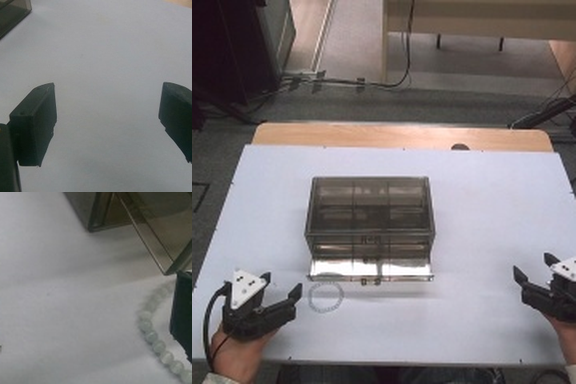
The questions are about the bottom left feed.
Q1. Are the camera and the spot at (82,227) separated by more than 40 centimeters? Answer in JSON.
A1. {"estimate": false}

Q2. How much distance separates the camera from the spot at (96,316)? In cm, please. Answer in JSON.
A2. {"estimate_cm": 15}

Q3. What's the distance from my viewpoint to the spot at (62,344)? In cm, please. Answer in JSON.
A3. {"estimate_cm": 14}

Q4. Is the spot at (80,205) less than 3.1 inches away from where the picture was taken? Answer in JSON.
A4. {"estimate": false}

